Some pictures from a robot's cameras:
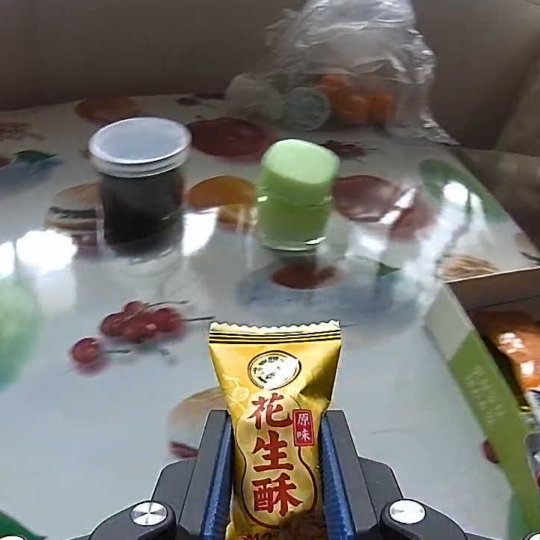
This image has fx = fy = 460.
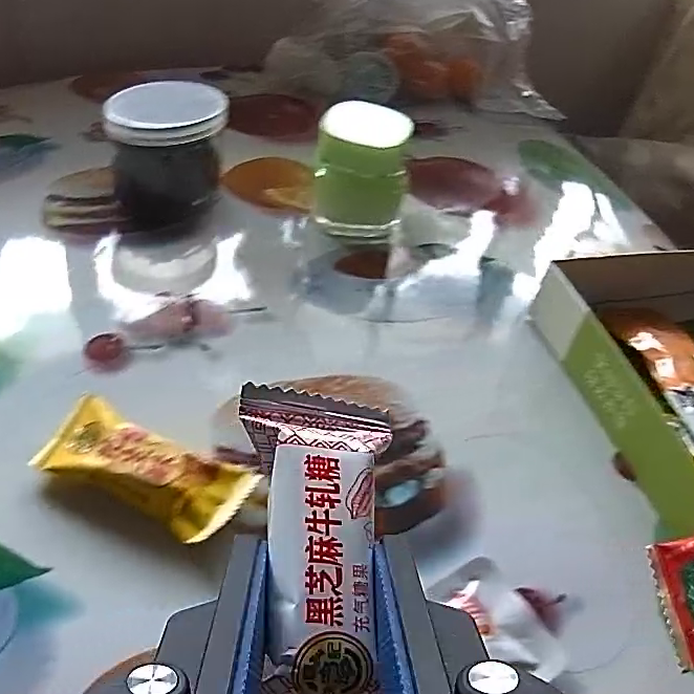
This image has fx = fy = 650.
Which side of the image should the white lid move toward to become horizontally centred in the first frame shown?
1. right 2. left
1
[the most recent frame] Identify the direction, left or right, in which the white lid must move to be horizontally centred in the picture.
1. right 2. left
1
